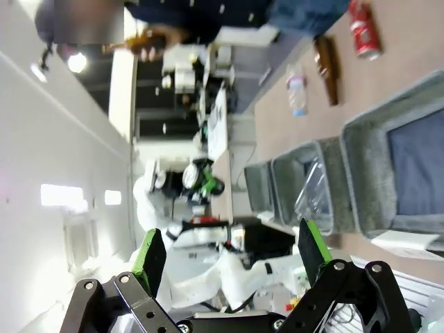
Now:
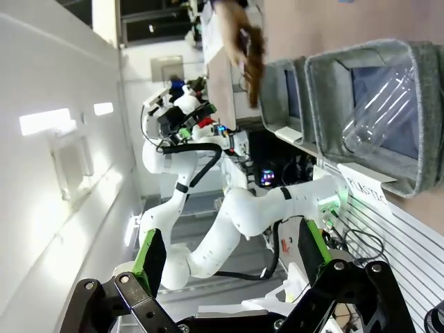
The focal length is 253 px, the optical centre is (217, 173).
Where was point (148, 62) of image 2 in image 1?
[157, 159]
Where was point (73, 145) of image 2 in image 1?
[83, 225]
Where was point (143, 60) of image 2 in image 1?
[153, 157]
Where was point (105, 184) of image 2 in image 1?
[107, 267]
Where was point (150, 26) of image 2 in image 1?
[163, 127]
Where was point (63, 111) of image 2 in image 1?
[77, 189]
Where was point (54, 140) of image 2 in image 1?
[67, 217]
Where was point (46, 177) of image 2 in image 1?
[55, 248]
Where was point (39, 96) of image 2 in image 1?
[59, 173]
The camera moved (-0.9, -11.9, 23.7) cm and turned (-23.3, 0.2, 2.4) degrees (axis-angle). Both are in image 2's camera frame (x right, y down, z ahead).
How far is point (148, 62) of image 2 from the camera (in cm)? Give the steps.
Match in image 1: (157, 159)
Lens distortion: too large to triangulate
Estimated depth: about 413.0 cm
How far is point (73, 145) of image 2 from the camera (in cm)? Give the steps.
Match in image 1: (83, 225)
Lens distortion: too large to triangulate
Estimated depth: about 258.7 cm
